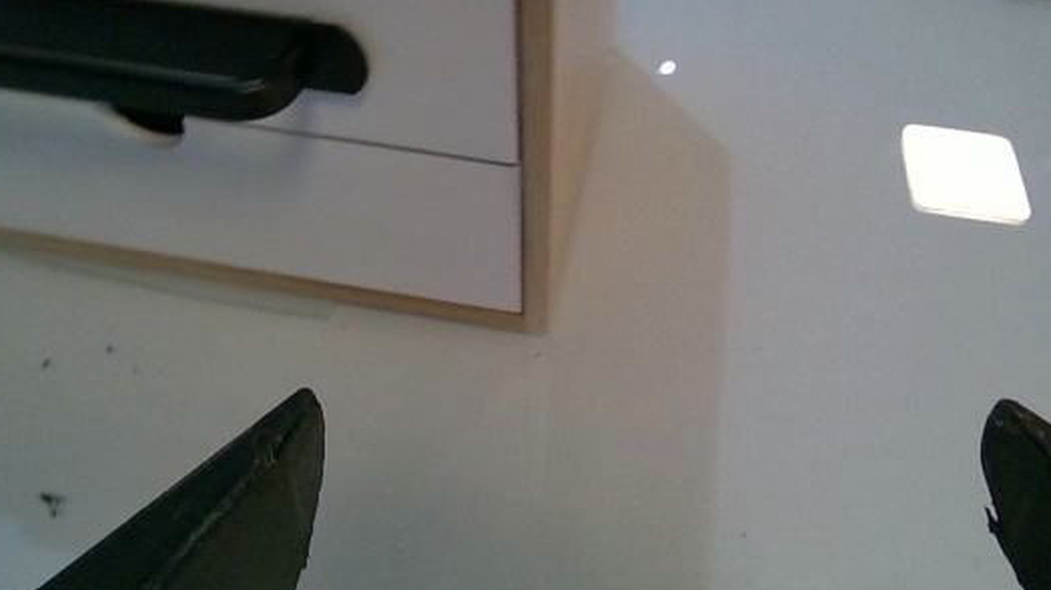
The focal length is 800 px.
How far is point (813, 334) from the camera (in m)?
0.427
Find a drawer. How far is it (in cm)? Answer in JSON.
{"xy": [436, 35], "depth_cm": 26.9}
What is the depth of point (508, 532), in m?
0.349
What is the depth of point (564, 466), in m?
0.369
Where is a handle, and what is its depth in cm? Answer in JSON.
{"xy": [125, 53], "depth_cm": 26.8}
